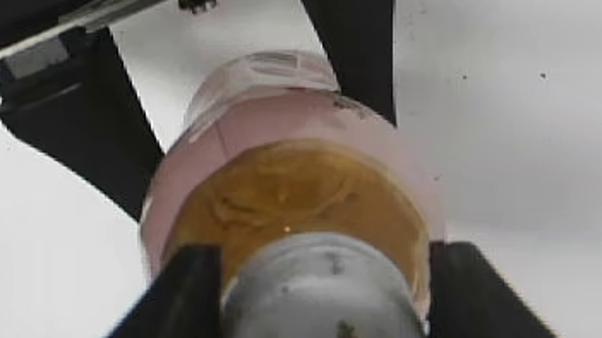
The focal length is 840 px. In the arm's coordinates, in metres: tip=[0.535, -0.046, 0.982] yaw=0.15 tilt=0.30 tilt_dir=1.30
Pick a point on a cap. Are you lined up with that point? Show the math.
Cap: at (323, 335)
Where the gripper would land: (328, 310)
Error right in the picture ~ -0.004 m
Error up in the picture ~ 0.004 m
Picture right, in the arm's axes = (cos(yaw), sin(yaw)) = (cos(0.15), sin(0.15)) = (0.989, 0.149)
Picture up, in the arm's axes = (-sin(yaw), cos(yaw)) = (-0.149, 0.989)
Move = error right * picture right + error up * picture up = -0.004 * (0.989, 0.149) + 0.004 * (-0.149, 0.989) = (-0.005, 0.003) m
New position = tip + move = (0.535, -0.046) + (-0.005, 0.003) = (0.530, -0.043) m
Length of the move = sqrt((-0.005)**2 + 0.003**2) = 0.006 m
Lined up (within 0.02 m)? 0.006 < 0.02, so yes
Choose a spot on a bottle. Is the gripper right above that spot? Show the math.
Bottle: at (285, 174)
Where the gripper would land: (328, 310)
Error right in the picture ~ -0.005 m
Error up in the picture ~ 0.016 m
Picture right, in the arm's axes = (cos(yaw), sin(yaw)) = (cos(0.15), sin(0.15)) = (0.989, 0.149)
Picture up, in the arm's axes = (-sin(yaw), cos(yaw)) = (-0.149, 0.989)
Move = error right * picture right + error up * picture up = -0.005 * (0.989, 0.149) + 0.016 * (-0.149, 0.989) = (-0.007, 0.015) m
New position = tip + move = (0.535, -0.046) + (-0.007, 0.015) = (0.528, -0.031) m
Length of the move = sqrt((-0.007)**2 + 0.015**2) = 0.017 m
Lined up (within 0.02 m)? 0.017 < 0.02, so yes
